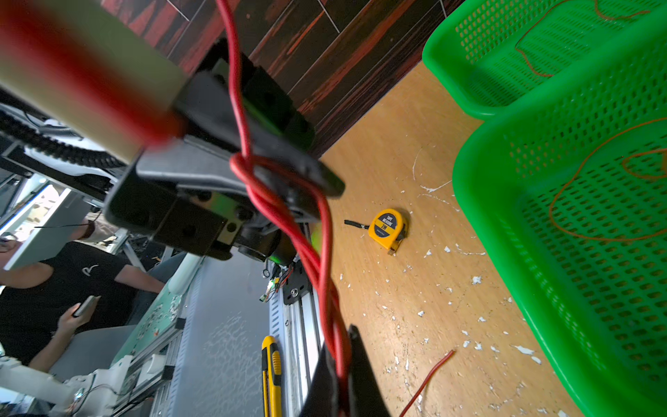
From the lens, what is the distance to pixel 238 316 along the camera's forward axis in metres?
0.552

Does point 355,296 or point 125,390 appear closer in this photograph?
point 355,296

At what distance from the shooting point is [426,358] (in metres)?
0.275

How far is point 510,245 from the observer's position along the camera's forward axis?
0.189m

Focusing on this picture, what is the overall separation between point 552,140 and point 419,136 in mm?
226

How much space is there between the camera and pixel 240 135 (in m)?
0.082

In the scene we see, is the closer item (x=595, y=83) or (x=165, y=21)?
(x=595, y=83)

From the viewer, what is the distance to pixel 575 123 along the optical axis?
0.758 feet

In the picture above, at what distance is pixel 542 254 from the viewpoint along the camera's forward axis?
0.791ft

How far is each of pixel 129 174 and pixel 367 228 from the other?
35.7 cm

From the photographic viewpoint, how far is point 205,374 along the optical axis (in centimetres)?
53.2

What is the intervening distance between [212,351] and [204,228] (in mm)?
588

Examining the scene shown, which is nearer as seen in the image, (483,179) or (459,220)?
(483,179)

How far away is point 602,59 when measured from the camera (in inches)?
7.82

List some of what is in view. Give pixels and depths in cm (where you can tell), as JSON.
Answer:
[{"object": "twisted red strands", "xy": [313, 267]}, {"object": "yellow utility knife", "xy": [271, 372], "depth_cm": 38.6}]

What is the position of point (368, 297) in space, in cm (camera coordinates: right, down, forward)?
(4.8, 13.2, 36.1)

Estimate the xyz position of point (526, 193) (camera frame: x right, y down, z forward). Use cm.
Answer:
(22.2, -1.4, 27.3)

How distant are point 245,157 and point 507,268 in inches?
7.86
